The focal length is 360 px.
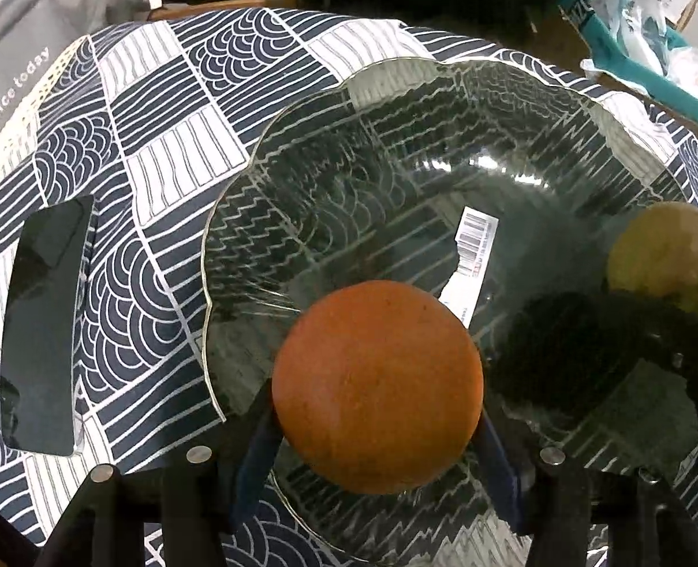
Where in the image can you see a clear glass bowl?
[319, 135]

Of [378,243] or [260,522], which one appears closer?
[260,522]

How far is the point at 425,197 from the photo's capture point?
0.604 feet

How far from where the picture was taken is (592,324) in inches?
6.24

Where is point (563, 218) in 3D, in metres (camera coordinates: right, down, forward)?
(0.126, -0.039, 0.179)

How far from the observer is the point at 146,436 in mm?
140

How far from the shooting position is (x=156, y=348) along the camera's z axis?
0.510ft

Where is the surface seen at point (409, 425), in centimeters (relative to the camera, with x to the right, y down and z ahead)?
(1.4, 3.3, 7.8)

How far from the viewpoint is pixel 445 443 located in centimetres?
7.9

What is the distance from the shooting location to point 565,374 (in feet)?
0.50

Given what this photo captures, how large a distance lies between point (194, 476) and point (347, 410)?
3.9cm

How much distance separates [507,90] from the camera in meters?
0.17

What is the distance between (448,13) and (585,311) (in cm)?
65.4

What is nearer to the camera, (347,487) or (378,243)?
(347,487)

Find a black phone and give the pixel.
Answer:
(47, 325)

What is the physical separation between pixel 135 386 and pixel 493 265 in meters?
0.19

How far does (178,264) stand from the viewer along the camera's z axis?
6.65 inches

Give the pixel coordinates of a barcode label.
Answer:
(472,245)

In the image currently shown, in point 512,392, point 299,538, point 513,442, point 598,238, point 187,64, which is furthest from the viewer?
point 187,64

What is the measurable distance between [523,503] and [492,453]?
20 mm
